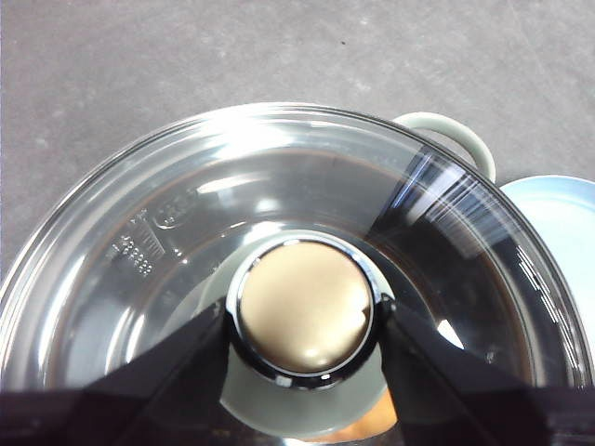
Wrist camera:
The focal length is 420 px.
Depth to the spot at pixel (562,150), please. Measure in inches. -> 16
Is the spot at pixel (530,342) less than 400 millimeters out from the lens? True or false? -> True.
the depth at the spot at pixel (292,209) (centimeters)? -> 24
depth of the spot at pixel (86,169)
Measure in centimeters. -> 36
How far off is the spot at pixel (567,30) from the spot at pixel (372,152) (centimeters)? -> 40
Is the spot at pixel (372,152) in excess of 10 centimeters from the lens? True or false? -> True.
